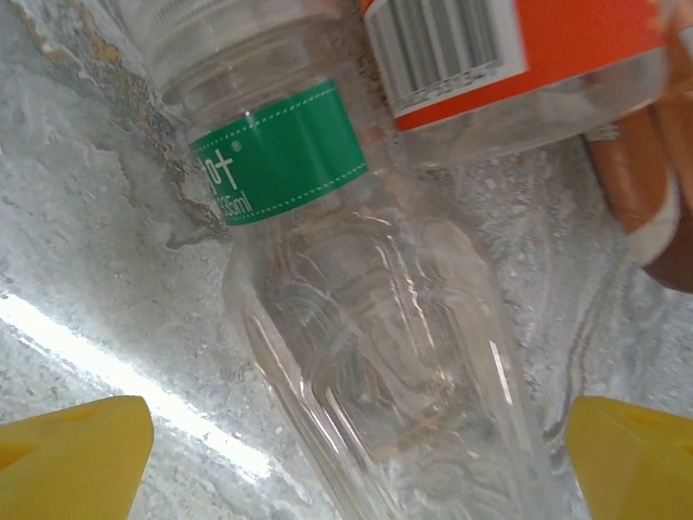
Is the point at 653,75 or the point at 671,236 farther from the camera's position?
the point at 671,236

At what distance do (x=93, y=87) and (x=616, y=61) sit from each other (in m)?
0.12

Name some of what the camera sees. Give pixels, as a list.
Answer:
- clear green-labelled bottle (368, 325)

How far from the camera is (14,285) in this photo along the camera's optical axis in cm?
11.3

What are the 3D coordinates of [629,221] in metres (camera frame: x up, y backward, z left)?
(0.014, -0.152, -0.100)

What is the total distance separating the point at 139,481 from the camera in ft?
0.30

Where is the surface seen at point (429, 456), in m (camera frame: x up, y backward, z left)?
(-0.078, -0.169, -0.031)

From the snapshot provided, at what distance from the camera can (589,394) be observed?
0.615 ft

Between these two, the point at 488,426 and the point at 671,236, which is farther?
the point at 488,426

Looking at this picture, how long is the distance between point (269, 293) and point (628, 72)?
10.5 cm

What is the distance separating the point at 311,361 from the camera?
14.4cm

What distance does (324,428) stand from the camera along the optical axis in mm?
151

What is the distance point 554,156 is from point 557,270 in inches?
1.72

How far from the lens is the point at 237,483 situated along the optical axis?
147 mm

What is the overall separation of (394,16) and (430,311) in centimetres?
9.8

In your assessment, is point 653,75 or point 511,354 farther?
point 511,354

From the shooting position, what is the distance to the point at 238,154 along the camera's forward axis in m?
0.08

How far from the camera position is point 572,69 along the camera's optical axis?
2.92 inches
